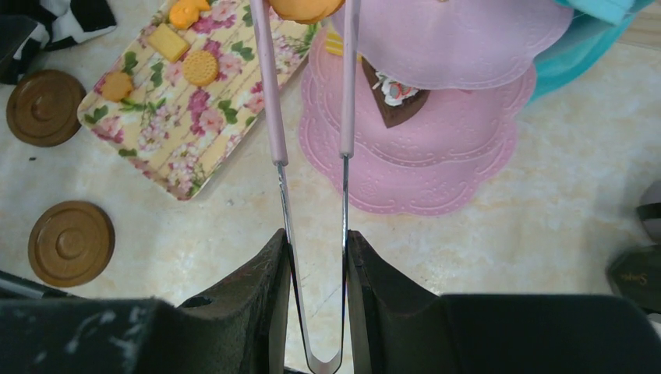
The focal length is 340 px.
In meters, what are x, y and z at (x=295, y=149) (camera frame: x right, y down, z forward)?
(-0.044, -0.050, 0.430)

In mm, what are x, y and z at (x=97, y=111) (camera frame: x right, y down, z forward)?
(-320, -107, 457)

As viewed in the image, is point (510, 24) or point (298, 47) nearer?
point (510, 24)

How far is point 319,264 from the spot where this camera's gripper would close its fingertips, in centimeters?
26.5

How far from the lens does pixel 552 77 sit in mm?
393

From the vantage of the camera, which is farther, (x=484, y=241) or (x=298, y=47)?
(x=298, y=47)

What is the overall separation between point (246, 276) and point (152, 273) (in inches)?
15.49

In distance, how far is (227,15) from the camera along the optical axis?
46.2 centimetres

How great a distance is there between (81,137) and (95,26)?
157 mm

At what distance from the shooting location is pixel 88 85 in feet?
1.537

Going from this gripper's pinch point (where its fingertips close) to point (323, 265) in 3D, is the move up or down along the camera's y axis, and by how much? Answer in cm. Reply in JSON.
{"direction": "down", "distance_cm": 7.1}

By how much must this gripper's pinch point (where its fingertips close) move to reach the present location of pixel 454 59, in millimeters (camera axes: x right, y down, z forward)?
(83, -103, 65)

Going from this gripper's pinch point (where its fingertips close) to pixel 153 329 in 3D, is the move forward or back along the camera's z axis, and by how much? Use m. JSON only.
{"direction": "back", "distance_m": 0.117}

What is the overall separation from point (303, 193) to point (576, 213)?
324 mm

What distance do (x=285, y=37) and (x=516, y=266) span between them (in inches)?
16.01

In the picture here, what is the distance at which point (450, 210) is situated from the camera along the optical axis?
0.386 meters

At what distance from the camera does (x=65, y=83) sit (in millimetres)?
459

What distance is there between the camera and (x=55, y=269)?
420 mm

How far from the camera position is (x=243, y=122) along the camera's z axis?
43.7 cm

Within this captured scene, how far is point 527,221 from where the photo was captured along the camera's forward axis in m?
0.393

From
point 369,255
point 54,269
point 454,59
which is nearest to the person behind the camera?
point 369,255

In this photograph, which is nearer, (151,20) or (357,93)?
(357,93)

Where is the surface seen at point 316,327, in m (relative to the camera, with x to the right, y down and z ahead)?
(-0.017, 0.162, 0.393)

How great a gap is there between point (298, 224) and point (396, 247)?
12.1 cm

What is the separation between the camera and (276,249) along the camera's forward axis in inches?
4.51

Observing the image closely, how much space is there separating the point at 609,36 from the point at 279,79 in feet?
1.275

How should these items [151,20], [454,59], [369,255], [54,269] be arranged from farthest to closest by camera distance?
1. [151,20]
2. [54,269]
3. [454,59]
4. [369,255]
